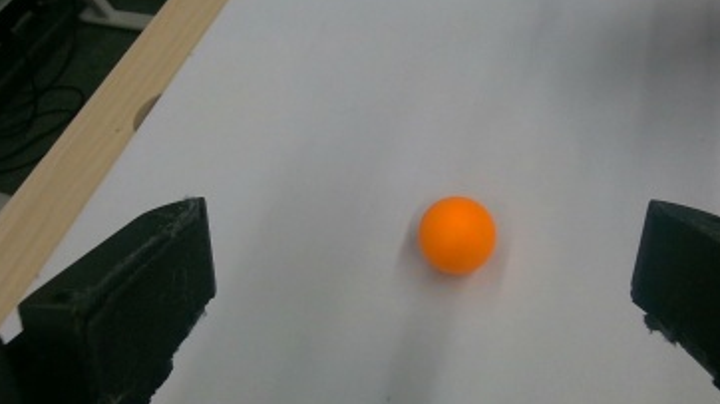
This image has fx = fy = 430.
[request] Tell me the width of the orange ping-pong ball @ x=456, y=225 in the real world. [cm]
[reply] The real width of the orange ping-pong ball @ x=456, y=225 is roughly 4 cm.
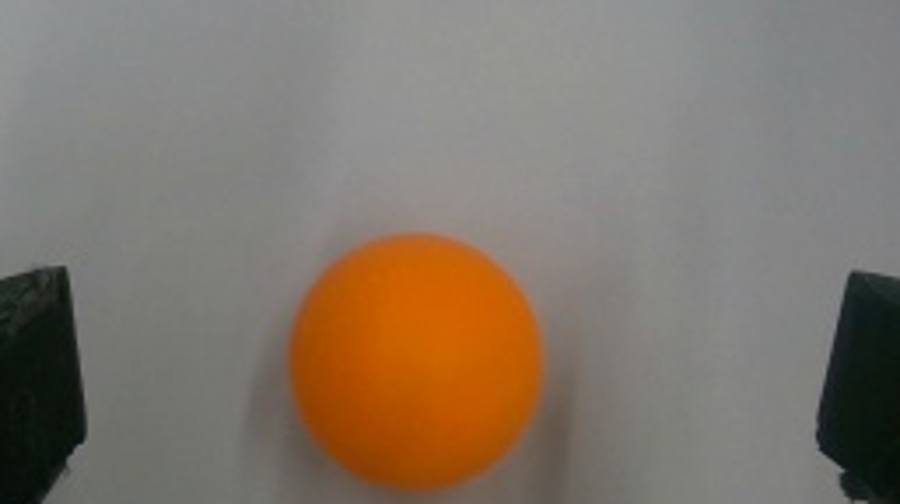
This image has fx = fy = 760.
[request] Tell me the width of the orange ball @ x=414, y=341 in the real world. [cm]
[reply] The real width of the orange ball @ x=414, y=341 is roughly 4 cm.
